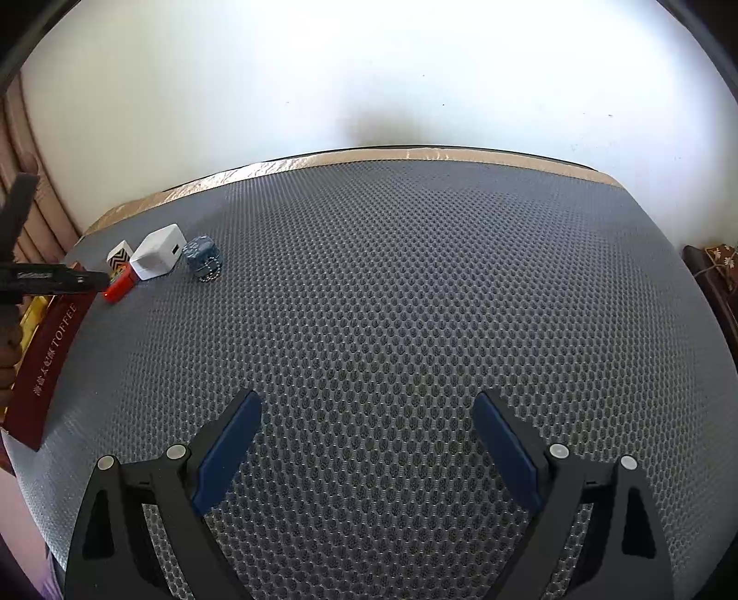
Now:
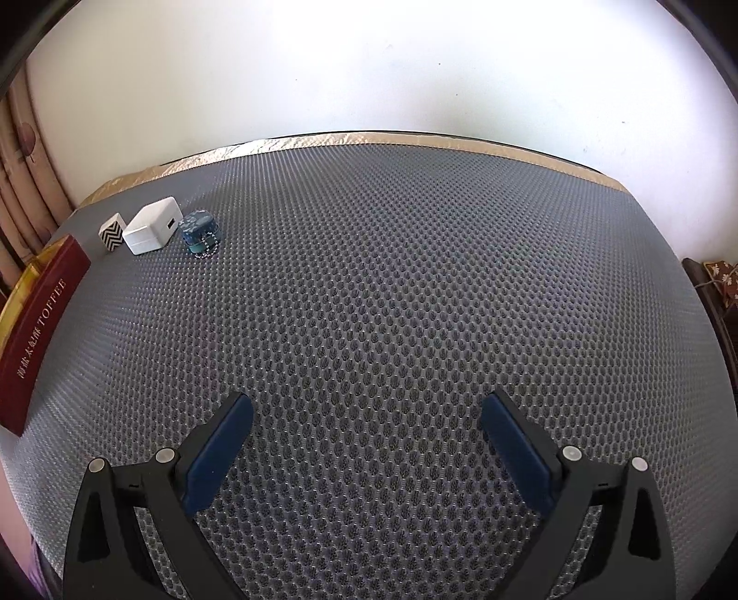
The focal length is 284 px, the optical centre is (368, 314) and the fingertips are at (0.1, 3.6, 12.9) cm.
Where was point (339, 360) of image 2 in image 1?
[332, 370]
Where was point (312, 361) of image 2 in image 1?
[307, 372]
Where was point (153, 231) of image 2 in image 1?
[159, 257]
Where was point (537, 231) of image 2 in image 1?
[528, 232]
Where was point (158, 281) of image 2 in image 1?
[165, 305]
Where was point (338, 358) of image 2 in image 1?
[331, 368]
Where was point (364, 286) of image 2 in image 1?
[355, 300]
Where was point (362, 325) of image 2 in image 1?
[354, 337]
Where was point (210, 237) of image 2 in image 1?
[212, 261]
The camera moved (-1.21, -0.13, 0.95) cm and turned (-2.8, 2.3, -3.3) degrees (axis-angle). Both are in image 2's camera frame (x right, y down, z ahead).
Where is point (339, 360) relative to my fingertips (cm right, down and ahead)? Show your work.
Match in image 1: (332, 370)
Lens distortion: small
Without the rotation = (332, 370) rotated by (2.8, -2.3, 3.3) degrees = (318, 354)
Shift in x = 318 − 339 = -21 px
Pixels from centre = 318 − 368 = -50 px
Depth = (focal length × move right − pixels from centre × move ahead) ÷ shift = (284 × (-1.21) − (-50) × 0.95) ÷ (-21) = (-343.64 − (-47.5)) ÷ (-21) = -296.14 ÷ (-21) = 14.1 cm
Right of the camera = (x − centre x) × depth ÷ focal length = (339 − 368) × 14.1 ÷ 284 = -1.4 cm
Down from the camera = (y − centre y) × depth ÷ focal length = (360 − 314) × 14.1 ÷ 284 = 2.3 cm
Offset = (right, down, depth) − fingertips = (-1.4, 2.3, 14.1) − (0.1, 3.6, 12.9) = (-1.5, -1.3, 1.2) cm
Between the fingers? maybe
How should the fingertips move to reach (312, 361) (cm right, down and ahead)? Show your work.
Match in image 1: (307, 372)
Lens distortion: small
Without the rotation = (307, 372) rotated by (2.8, -2.3, 3.3) degrees = (293, 354)
Shift in x = 293 − 312 = -19 px
Pixels from centre = 293 − 368 = -75 px
Depth = (focal length × move right − pixels from centre × move ahead) ÷ shift = (284 × (-1.21) − (-75) × 0.95) ÷ (-19) = (-343.64 − (-71.25)) ÷ (-19) = -272.39 ÷ (-19) = 14.3 cm
Right of the camera = (x − centre x) × depth ÷ focal length = (312 − 368) × 14.3 ÷ 284 = -2.8 cm
Down from the camera = (y − centre y) × depth ÷ focal length = (361 − 314) × 14.3 ÷ 284 = 2.4 cm
Offset = (right, down, depth) − fingertips = (-2.8, 2.4, 14.3) − (0.1, 3.6, 12.9) = (-2.9, -1.2, 1.4) cm
Between the fingers? no
